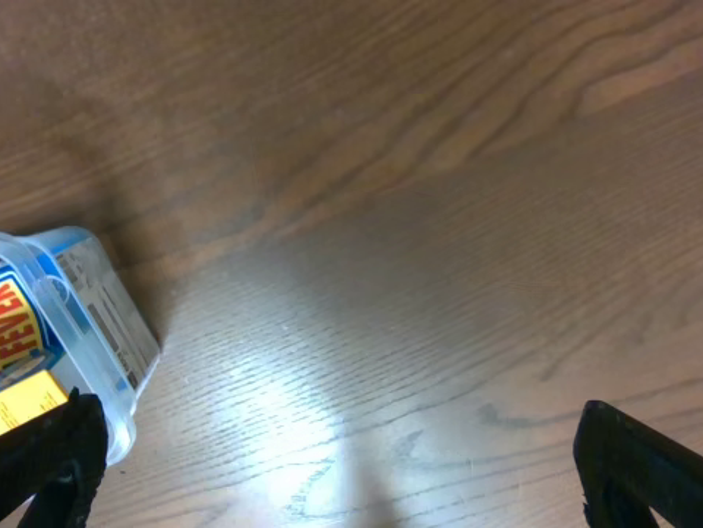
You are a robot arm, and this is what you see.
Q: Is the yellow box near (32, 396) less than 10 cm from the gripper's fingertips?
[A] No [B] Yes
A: [A]
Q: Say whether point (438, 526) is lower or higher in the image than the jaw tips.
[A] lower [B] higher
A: [A]
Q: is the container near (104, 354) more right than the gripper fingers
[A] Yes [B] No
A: [B]
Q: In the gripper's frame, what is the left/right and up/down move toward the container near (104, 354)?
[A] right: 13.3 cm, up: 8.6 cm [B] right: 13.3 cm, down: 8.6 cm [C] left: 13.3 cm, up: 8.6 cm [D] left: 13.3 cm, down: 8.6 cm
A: [D]
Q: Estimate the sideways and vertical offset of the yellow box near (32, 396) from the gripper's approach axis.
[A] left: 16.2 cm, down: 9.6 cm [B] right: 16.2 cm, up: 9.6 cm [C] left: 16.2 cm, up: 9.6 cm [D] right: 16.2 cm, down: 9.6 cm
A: [A]
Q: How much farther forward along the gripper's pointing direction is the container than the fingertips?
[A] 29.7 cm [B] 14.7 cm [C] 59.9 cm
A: [B]
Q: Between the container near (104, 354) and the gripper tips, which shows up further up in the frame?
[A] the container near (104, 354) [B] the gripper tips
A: [A]
